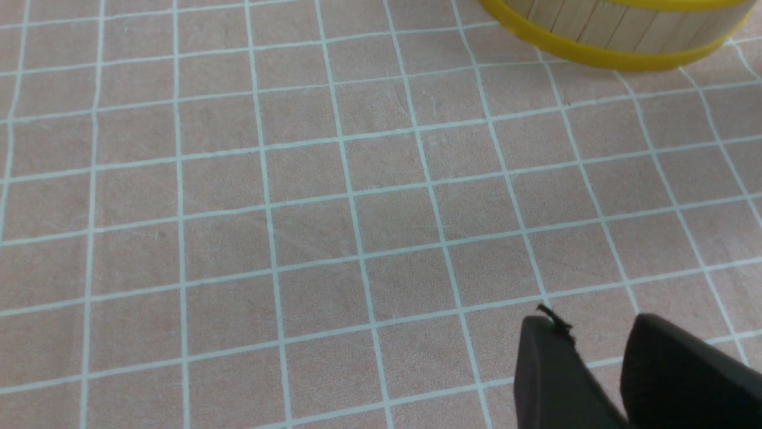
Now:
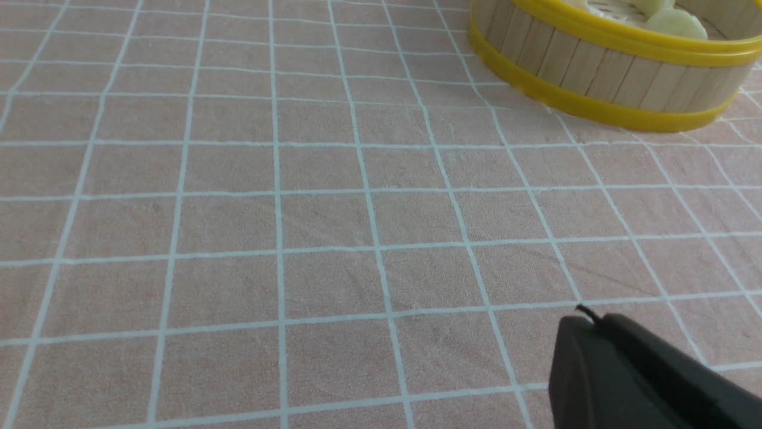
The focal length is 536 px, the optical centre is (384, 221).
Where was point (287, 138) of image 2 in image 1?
[272, 140]
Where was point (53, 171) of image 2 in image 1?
[66, 204]
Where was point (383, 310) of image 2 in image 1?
[367, 321]
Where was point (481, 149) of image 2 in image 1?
[462, 126]
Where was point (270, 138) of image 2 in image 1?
[256, 142]
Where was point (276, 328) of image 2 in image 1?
[277, 347]
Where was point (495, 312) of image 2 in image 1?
[465, 314]
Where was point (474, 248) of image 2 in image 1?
[449, 248]
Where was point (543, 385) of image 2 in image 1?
[502, 381]
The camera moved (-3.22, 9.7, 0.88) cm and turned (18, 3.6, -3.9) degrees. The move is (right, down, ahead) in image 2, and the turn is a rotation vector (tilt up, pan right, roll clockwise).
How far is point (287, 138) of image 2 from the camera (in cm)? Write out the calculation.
In image 1: (272, 140)
Lens distortion: small
Corrected for the turn = (272, 140) rotated by (-18, -3.6, 3.9) degrees = (236, 301)
Shift in y = 301 − 138 = 163 px
Pixels from centre = 301 − 221 = 80 px
Depth = (focal length × move down − pixels from centre × move ahead) / shift = (536 × 9.7 − 80 × 0.88) / 163 = (5199.2 − 70.4) / 163 = 5128.8 / 163 = 31.5 cm
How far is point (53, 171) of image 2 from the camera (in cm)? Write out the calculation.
In image 1: (66, 204)
Lens distortion: small
Corrected for the turn = (66, 204) rotated by (-18, -3.6, 3.9) degrees = (2, 354)
Shift in y = 354 − 171 = 183 px
Pixels from centre = 354 − 221 = 133 px
Depth = (focal length × move down − pixels from centre × move ahead) / shift = (536 × 9.7 − 133 × 0.88) / 183 = (5199.2 − 117.04) / 183 = 5082.16 / 183 = 27.8 cm
